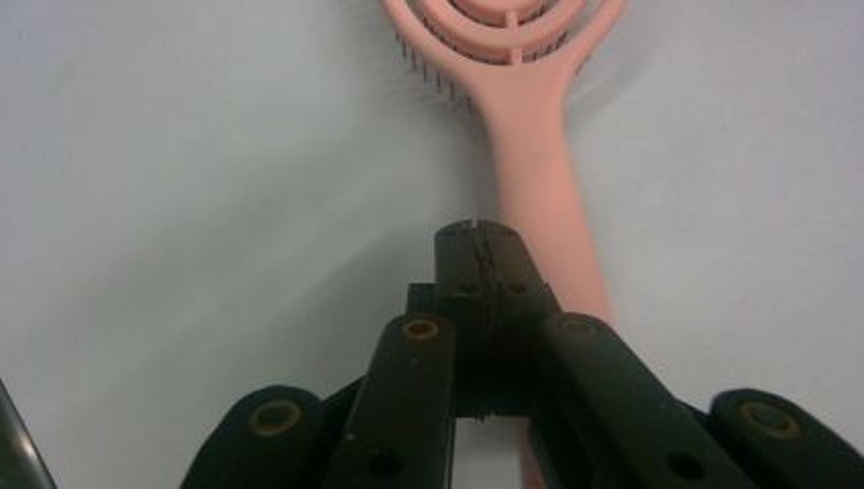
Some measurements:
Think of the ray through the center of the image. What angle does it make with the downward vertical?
9 degrees
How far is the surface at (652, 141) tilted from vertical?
90 degrees
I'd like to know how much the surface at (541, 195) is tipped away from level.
6 degrees
